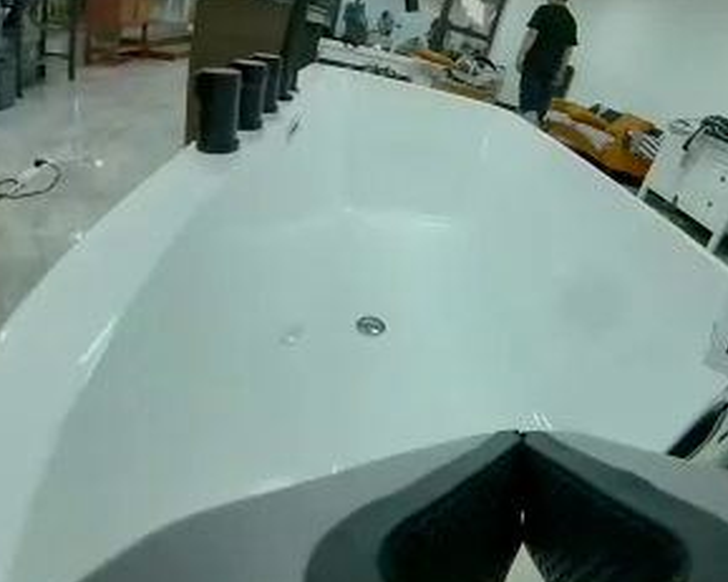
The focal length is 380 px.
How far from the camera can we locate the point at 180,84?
9.492 ft

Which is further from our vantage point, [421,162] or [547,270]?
[421,162]

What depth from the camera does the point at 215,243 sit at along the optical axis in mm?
370

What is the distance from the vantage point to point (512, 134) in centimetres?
110.6

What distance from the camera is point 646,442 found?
477 millimetres

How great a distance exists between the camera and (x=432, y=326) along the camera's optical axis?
0.919m

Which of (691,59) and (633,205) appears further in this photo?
(691,59)

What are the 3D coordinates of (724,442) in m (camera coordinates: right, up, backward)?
(0.141, -0.071, -0.106)

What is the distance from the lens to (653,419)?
46.9cm

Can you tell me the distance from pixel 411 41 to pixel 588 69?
2.612 m

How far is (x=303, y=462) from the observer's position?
1.938 feet

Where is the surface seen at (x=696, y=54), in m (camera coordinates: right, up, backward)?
(2.947, 2.299, -2.227)

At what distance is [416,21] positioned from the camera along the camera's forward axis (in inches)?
188.70

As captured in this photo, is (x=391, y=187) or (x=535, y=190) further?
(x=391, y=187)

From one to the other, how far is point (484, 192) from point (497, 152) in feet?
0.483

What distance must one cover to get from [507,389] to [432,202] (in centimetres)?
76.2

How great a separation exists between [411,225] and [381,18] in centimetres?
512.6
